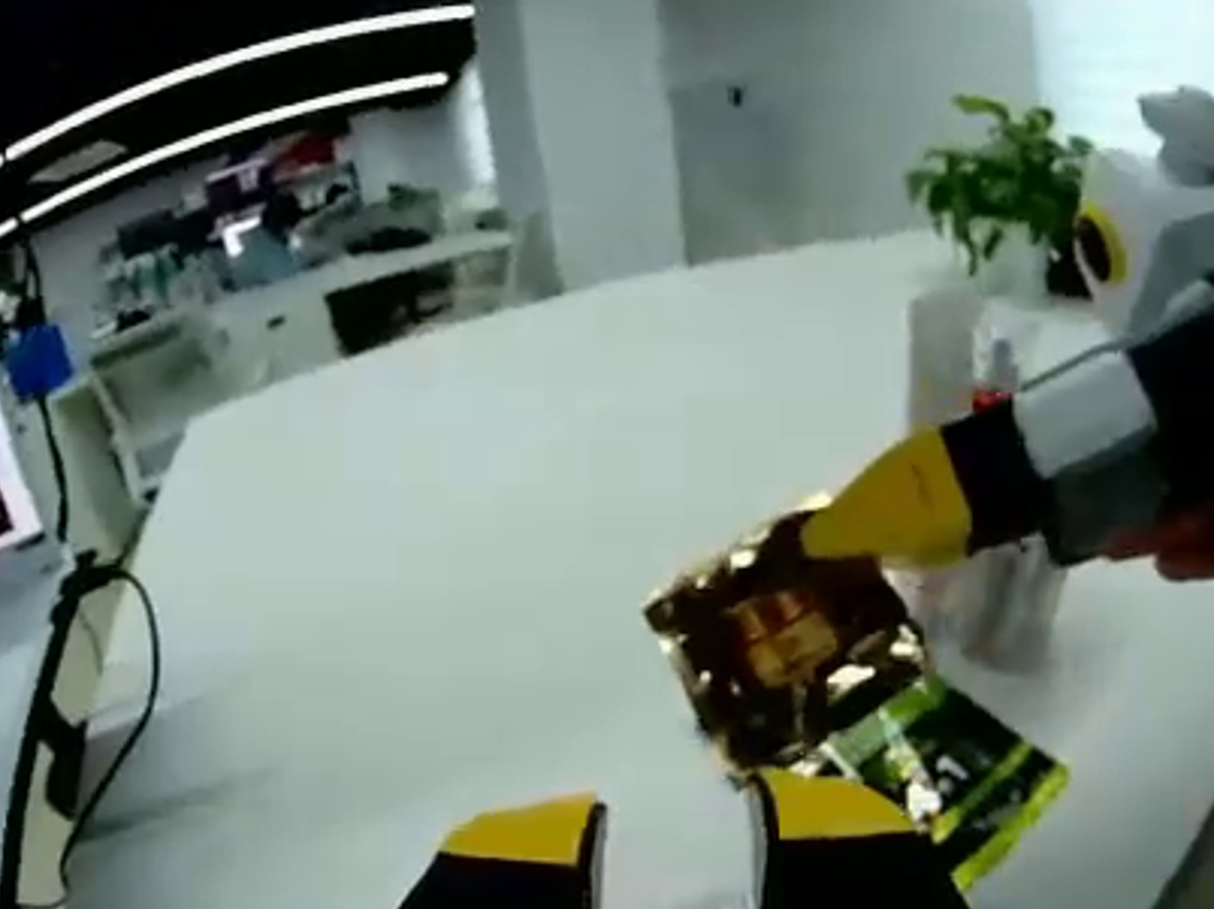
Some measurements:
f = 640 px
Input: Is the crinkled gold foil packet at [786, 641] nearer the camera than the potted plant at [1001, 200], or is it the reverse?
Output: the crinkled gold foil packet
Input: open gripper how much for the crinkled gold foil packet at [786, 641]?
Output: 6.2 centimeters
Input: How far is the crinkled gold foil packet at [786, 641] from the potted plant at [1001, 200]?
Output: 97.4 centimeters
